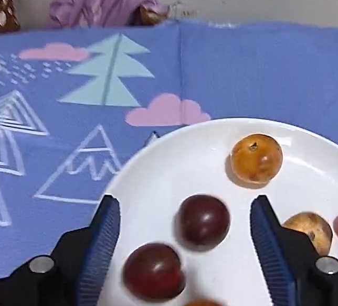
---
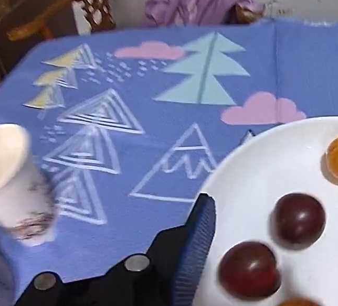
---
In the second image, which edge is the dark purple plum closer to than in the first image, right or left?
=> Right.
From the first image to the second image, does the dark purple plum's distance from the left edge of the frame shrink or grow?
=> Grow.
